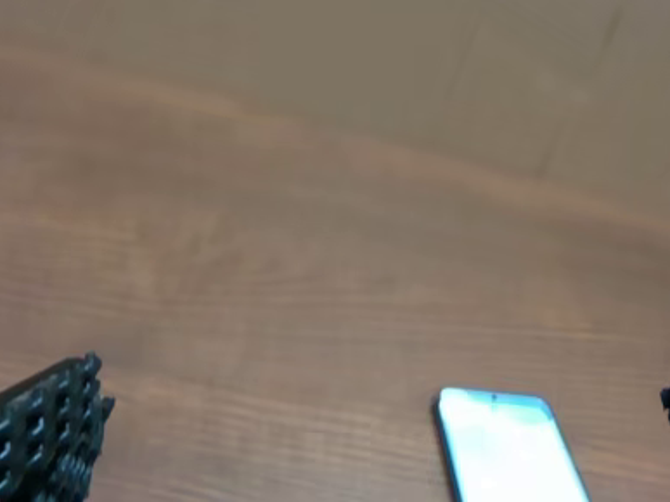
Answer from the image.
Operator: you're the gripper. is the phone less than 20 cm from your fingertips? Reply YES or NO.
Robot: NO
